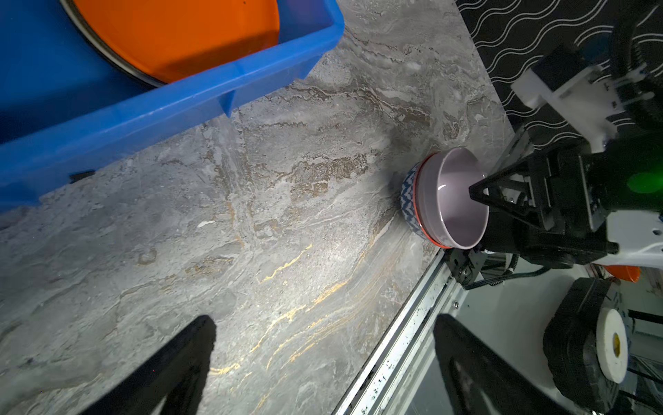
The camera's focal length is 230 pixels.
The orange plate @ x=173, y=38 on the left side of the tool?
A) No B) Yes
B)
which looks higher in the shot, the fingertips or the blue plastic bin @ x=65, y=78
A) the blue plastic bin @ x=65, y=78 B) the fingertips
A)
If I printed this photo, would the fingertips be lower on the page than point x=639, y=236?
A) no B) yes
B)
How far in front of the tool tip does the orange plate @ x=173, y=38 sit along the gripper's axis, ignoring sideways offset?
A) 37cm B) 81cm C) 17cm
C)
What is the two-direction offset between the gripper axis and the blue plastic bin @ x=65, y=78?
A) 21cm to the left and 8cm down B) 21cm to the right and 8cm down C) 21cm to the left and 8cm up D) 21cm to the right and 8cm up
C)
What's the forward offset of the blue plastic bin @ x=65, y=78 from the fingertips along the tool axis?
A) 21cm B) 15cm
B)
